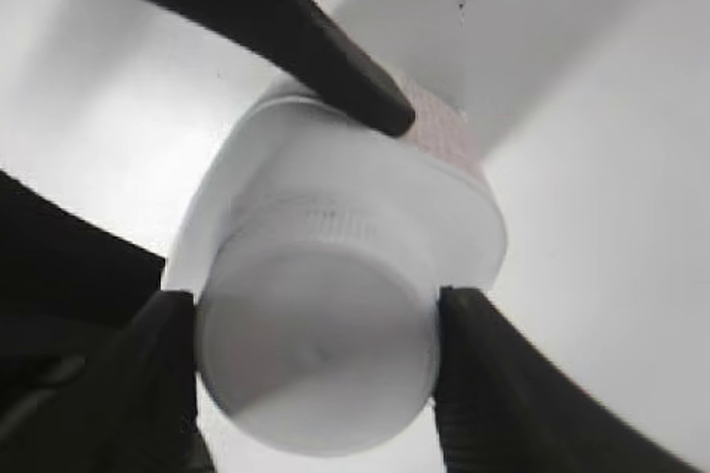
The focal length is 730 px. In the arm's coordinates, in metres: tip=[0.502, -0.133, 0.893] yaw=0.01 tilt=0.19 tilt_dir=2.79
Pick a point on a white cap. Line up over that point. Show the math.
White cap: at (311, 383)
Where the gripper would land: (319, 344)
Gap right in the image ≈ 0.000 m
Gap up in the image ≈ -0.001 m
Image right, in the arm's axes = (cos(yaw), sin(yaw)) = (cos(0.01), sin(0.01)) = (1.000, 0.010)
Image up, in the arm's axes = (-sin(yaw), cos(yaw)) = (-0.010, 1.000)
Move = gap right · image right + gap up · image up = 0.000 · (1.000, 0.010) + (-0.001) · (-0.010, 1.000) = (0.000, -0.001) m
Goal = tip + move = (0.502, -0.133) + (0.000, -0.001) = (0.502, -0.134) m
Length of the move = √(0.000² + (-0.001)²) = 0.001 m
Lined up to begin with (within 0.02 m)? 0.001 < 0.02, so yes
